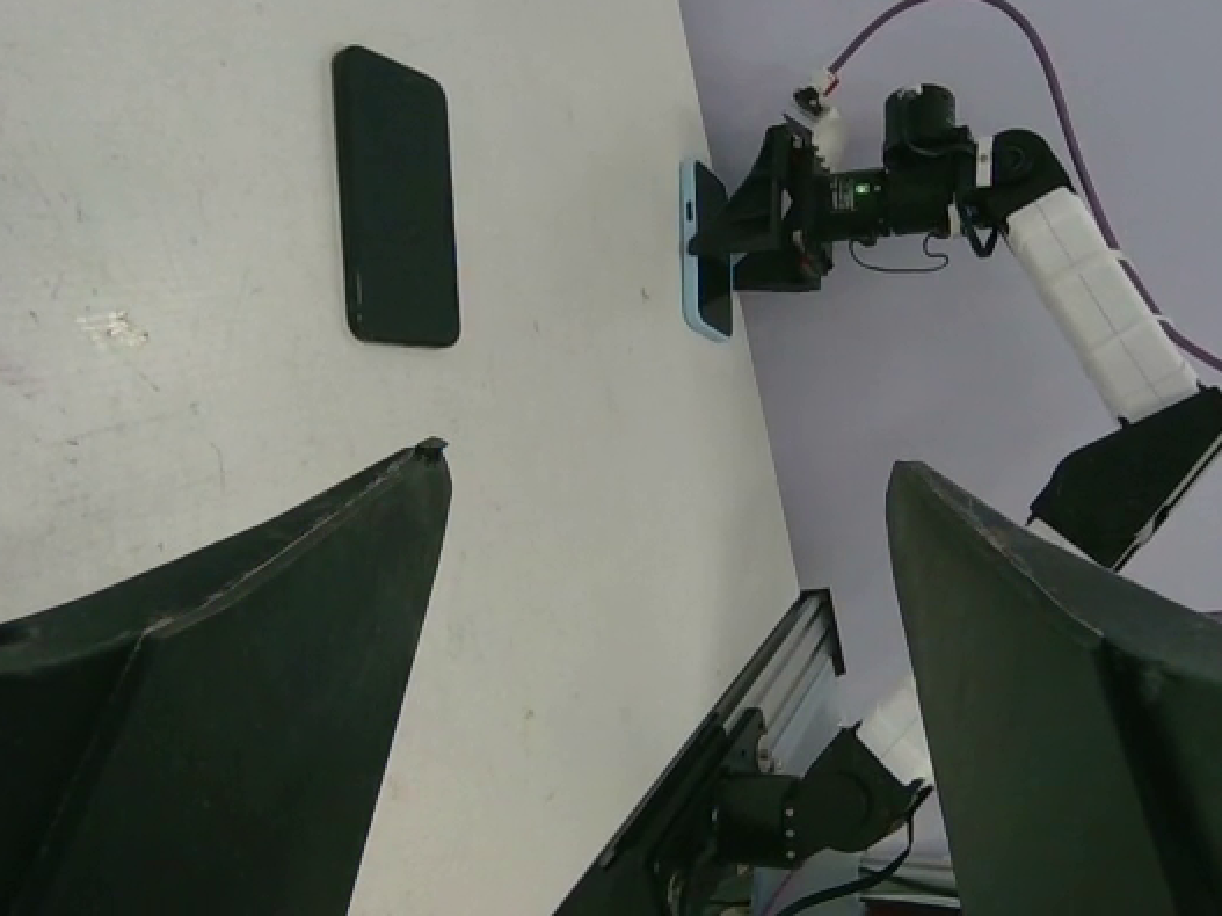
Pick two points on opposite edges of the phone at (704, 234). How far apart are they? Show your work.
True size ≈ 15.4 cm
Edges: (702, 162), (709, 336)
Apparent size = √((709 - 702)² + (336 - 162)²) = 174 px
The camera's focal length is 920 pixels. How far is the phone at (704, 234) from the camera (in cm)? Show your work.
Distance = focal length × true size / apparent size = 920 × 15.4 / 174 = 81.4 cm
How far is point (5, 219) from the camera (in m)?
0.298
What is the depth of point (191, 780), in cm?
7.7
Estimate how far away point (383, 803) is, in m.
0.403
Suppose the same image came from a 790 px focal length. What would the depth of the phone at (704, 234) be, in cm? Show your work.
Distance = focal length × true size / apparent size = 790 × 15.4 / 174 = 69.9 cm
